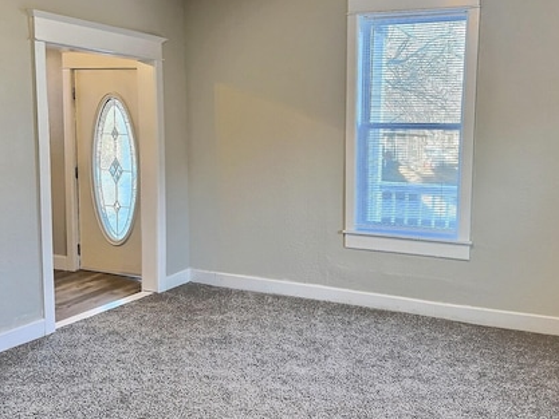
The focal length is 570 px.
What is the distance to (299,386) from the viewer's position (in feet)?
10.0

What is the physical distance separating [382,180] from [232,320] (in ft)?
4.89

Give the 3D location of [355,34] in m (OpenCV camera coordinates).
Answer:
(0.56, -1.28, 4.07)

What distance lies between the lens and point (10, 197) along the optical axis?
3.53m

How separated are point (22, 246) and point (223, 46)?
215 centimetres

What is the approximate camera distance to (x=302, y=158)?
4.44 metres

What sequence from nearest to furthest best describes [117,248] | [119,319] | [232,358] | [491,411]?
1. [491,411]
2. [232,358]
3. [119,319]
4. [117,248]

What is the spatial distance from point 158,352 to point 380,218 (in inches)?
72.0

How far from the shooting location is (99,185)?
17.8 ft

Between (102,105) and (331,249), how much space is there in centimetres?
248

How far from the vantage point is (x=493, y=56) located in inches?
144

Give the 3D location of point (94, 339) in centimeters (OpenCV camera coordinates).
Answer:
(-116, 82, 377)

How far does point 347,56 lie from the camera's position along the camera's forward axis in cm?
413

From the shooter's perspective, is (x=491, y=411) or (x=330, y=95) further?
(x=330, y=95)

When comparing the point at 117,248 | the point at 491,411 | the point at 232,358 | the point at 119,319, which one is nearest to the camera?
the point at 491,411

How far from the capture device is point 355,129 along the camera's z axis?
4.18 m

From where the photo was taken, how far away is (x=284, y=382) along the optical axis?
10.2 ft

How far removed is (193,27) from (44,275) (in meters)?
2.29

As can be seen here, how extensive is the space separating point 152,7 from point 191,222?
1781 millimetres

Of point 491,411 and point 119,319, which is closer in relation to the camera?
point 491,411

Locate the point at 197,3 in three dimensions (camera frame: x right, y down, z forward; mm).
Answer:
(-666, -1699, 4699)

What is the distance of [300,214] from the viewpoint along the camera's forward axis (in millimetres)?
4515
